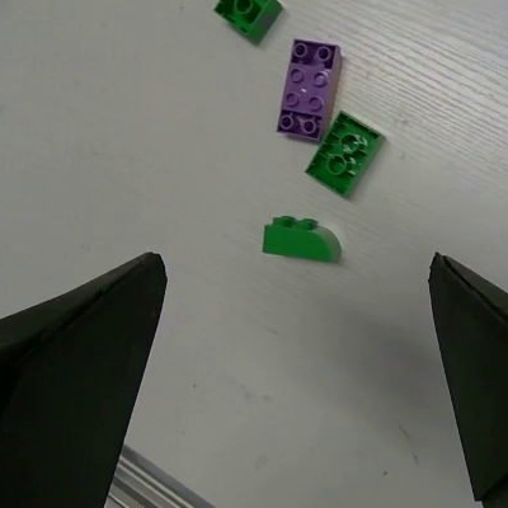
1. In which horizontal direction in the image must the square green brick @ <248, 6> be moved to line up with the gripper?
right
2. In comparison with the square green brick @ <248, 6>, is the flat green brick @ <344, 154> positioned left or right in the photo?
right
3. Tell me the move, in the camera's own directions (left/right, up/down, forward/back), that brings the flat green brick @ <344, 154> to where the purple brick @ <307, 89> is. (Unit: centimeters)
2.4 to the left / 4.3 up / 0.2 forward
